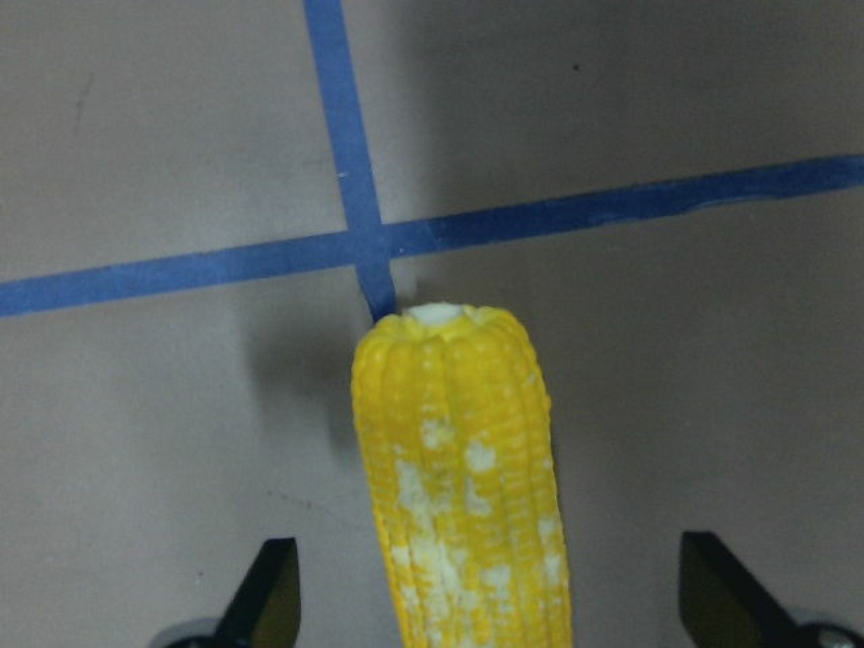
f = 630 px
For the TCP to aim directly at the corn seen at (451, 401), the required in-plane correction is 0.3 inches to the left and 1.7 inches up.
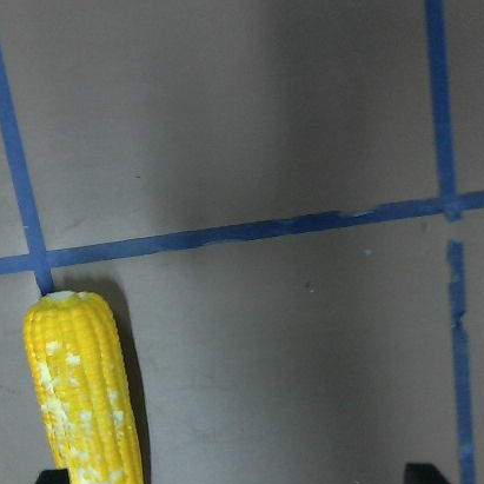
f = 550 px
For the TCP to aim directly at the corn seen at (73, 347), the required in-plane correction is 2.8 inches to the left and 0.5 inches up.
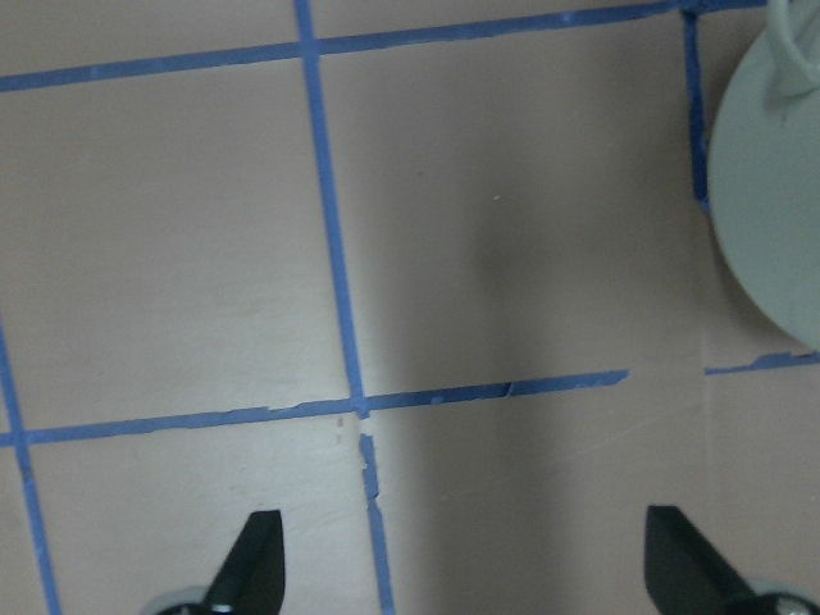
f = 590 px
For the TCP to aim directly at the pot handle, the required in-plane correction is 7.6 inches to the right and 6.5 inches up.
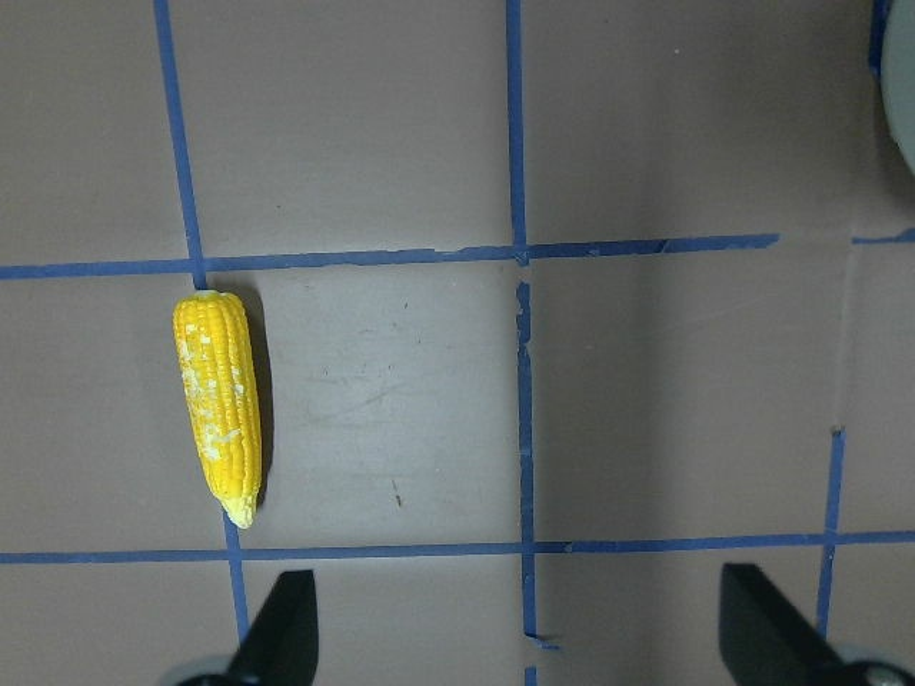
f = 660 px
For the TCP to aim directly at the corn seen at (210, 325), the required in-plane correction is 7.2 inches to the left and 1.5 inches up.
